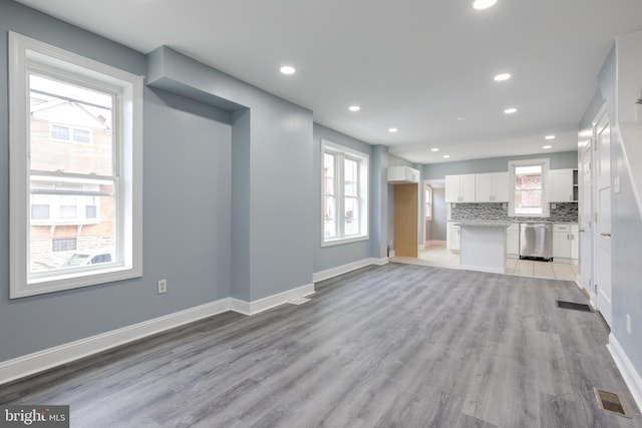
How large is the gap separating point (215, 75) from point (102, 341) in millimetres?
2753

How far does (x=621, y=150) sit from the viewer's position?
2455 millimetres

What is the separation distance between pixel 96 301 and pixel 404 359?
266 centimetres

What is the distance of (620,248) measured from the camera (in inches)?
99.3

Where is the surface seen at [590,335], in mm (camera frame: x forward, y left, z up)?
(3064, -2670, -1203)

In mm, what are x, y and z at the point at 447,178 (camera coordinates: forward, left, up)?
(8883, -3646, 1009)

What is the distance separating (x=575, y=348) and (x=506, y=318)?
803mm

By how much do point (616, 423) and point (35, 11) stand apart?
476 centimetres

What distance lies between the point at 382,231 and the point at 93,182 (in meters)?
5.39

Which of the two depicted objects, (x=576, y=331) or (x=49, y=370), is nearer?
(x=49, y=370)

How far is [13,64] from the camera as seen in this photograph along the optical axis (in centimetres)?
221

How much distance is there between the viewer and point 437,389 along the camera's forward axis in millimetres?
2131

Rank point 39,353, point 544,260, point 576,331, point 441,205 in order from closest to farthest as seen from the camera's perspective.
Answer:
point 39,353 → point 576,331 → point 544,260 → point 441,205

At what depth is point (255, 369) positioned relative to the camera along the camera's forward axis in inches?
94.6

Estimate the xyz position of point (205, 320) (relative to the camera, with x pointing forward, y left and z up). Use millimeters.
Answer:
(3438, 1288, -1182)

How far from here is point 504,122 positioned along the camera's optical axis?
5.18 metres

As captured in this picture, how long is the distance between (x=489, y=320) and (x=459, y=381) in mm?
1550

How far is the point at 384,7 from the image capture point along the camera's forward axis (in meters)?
2.28

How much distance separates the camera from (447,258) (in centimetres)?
793

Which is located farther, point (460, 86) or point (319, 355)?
point (460, 86)

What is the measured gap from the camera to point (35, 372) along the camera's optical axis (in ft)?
7.52

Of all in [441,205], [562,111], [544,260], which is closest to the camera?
[562,111]

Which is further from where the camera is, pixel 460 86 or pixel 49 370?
pixel 460 86
